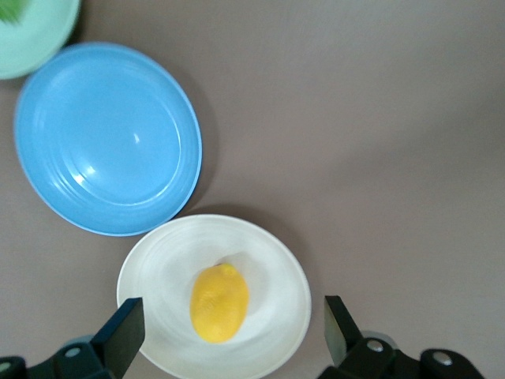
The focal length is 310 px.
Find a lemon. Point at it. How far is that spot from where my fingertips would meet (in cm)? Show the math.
Where the fingertips would meet: at (234, 302), depth ≈ 16.4 cm
Lemon: at (219, 296), depth ≈ 30.2 cm
Forward = object depth − fingertip depth = 30.2 − 16.4 = 13.8 cm
Right of the fingertips ≈ -2.4 cm
Down from the fingertips ≈ 4.5 cm
Total distance = √(forward² + right² + down²) = √(13.8² + (-2.4)² + 4.5²) = 14.7 cm
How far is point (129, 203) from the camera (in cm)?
33.9
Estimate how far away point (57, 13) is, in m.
0.301
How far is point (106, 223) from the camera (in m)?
0.334
